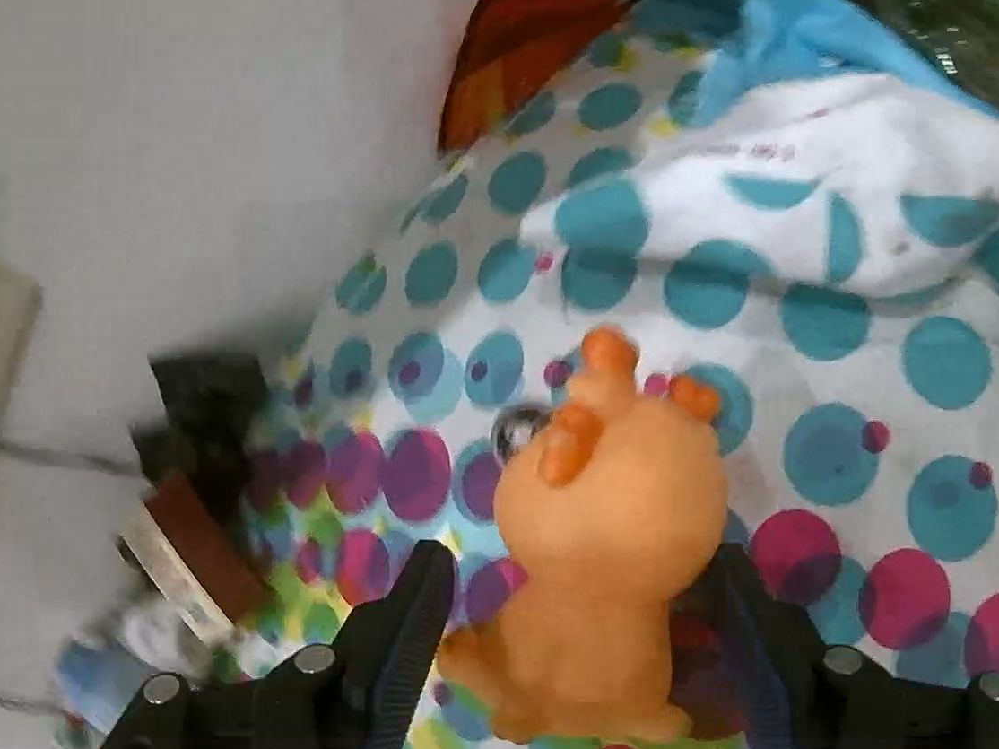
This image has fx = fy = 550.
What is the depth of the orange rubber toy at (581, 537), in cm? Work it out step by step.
True span ≈ 4.4 cm
Opposite edges: (497, 522), (708, 560)
Apparent span = √((708 - 497)² + (560 - 522)²) = 214 px
Distance from the camera = focal length · true span / apparent span = 550 · 4.4 / 214 = 11.3 cm
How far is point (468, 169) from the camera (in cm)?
19.6
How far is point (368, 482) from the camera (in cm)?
18.0
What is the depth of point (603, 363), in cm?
11.8
